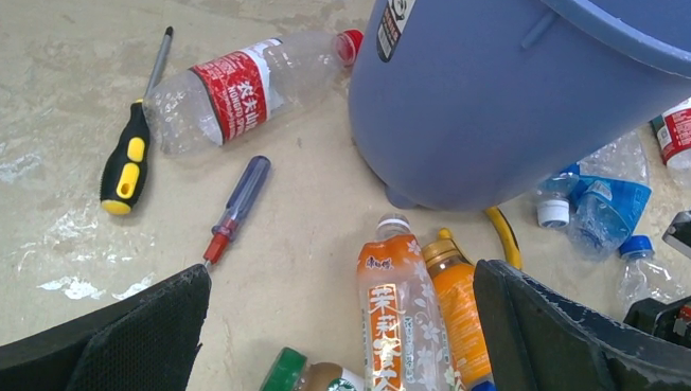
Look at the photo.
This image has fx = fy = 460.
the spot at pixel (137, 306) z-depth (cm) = 10
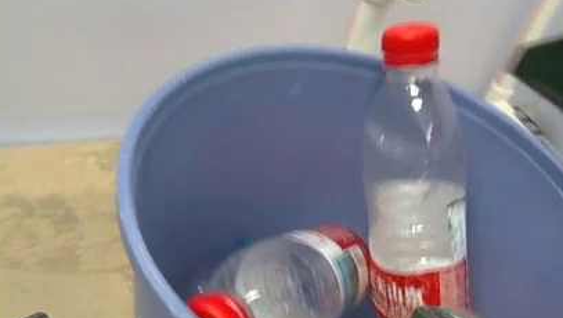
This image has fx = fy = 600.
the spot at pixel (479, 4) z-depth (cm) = 79
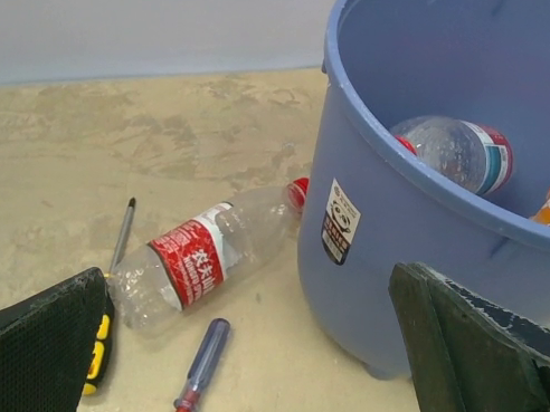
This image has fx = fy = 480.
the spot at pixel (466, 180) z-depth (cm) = 33
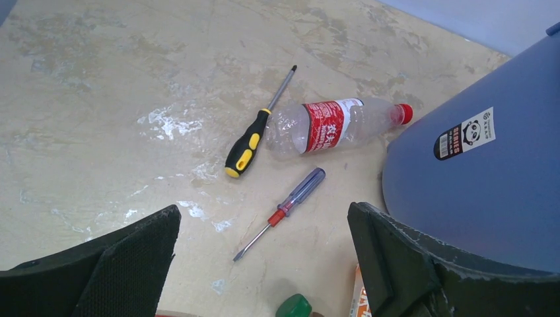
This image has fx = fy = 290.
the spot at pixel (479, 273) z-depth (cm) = 6
